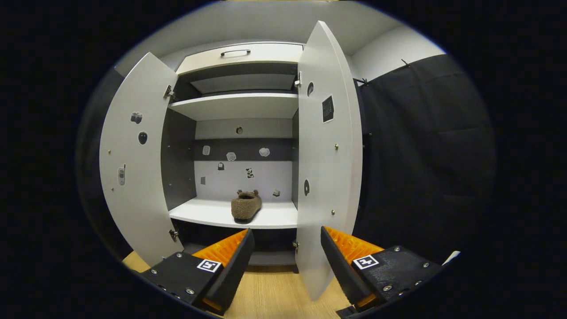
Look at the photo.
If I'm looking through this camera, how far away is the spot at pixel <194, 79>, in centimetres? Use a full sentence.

Seen from the camera, the spot at pixel <194, 79> lies at a depth of 43.7 cm.

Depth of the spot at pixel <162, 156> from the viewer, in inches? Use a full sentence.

Looking through the camera, the spot at pixel <162, 156> is about 15.2 in away.

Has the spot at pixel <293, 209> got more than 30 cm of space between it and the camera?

Yes.

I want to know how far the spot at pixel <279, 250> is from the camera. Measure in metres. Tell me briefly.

The spot at pixel <279, 250> sits 0.499 m from the camera.

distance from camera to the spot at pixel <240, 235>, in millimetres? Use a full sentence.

Along the camera's viewing axis, the spot at pixel <240, 235> is 128 mm out.

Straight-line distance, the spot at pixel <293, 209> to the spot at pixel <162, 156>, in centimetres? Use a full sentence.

Taking depth into account, the spot at pixel <293, 209> and the spot at pixel <162, 156> are 58.6 cm apart.

